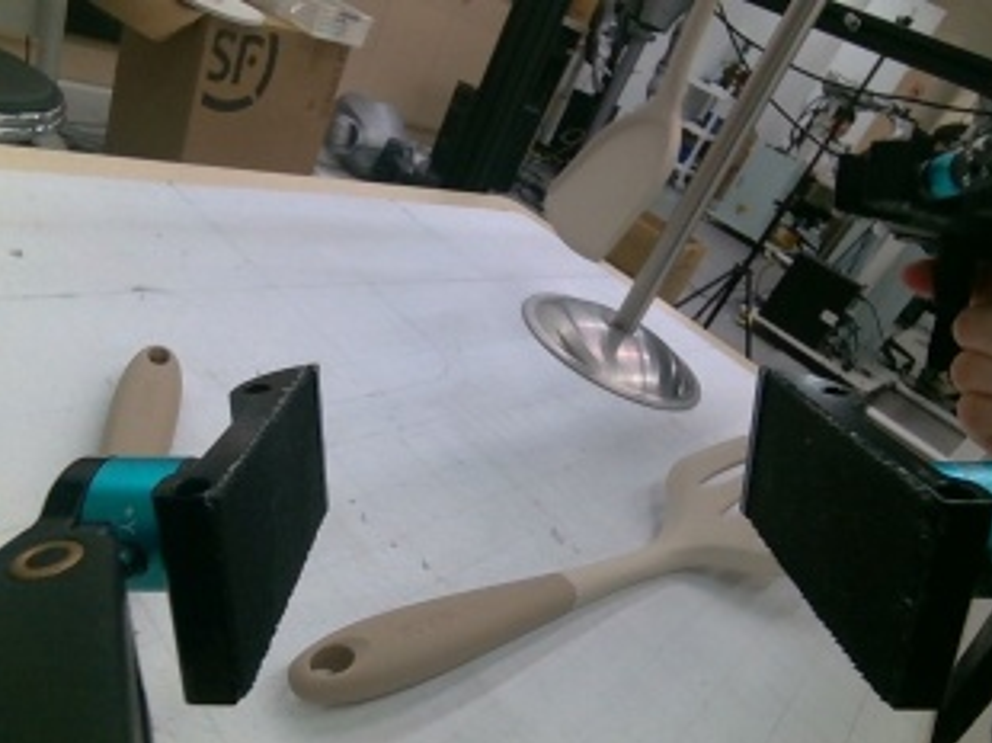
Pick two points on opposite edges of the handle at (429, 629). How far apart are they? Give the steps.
True size ≈ 2.1 cm
Edge pixels: (421, 604), (443, 671)
Size in the image = √((443 − 421)² + (671 − 604)²) = 71 px
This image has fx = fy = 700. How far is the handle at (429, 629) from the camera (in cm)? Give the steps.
Depth = focal length × true size ÷ size in the image = 700 × 2.1 ÷ 71 = 20.7 cm
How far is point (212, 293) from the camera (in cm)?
36.0
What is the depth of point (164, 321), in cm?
32.4
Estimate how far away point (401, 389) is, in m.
0.359
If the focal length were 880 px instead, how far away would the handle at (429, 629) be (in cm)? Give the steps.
Depth = focal length × true size ÷ size in the image = 880 × 2.1 ÷ 71 = 26.0 cm
